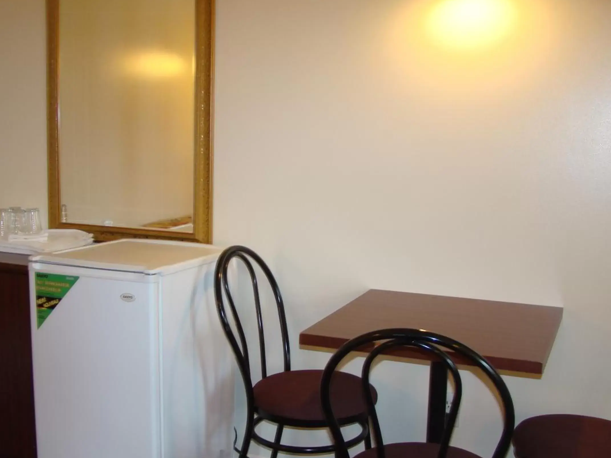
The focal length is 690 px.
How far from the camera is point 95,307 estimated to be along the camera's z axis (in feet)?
6.90

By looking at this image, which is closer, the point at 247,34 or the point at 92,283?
the point at 92,283

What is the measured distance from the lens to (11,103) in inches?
115

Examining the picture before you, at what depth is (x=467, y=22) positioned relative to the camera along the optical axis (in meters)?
2.19

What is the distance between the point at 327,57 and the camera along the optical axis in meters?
2.37

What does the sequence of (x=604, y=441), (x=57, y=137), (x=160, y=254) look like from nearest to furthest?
1. (x=604, y=441)
2. (x=160, y=254)
3. (x=57, y=137)

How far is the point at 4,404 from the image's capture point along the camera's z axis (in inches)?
96.2

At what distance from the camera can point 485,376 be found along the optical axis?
7.48 feet

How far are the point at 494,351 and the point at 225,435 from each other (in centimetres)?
124

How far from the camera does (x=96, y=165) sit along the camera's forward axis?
2.74 meters

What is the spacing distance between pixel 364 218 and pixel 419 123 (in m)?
0.36

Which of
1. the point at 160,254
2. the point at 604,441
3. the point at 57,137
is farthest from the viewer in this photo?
the point at 57,137

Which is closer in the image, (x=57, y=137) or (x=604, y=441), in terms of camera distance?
(x=604, y=441)

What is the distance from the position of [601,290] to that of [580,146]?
1.44 ft

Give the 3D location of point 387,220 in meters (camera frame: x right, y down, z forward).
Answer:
(0.28, -0.03, 2.34)

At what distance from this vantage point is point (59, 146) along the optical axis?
9.21 ft

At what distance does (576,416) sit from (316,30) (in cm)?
148

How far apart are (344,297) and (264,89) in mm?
787

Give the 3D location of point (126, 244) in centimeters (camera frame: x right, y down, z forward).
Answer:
(-67, 6, 257)

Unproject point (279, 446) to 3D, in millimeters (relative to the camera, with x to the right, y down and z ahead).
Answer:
(-77, 651, 2035)

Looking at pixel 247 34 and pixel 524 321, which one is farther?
pixel 247 34

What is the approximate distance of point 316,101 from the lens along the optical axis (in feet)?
7.86

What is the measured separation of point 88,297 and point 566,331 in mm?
1487
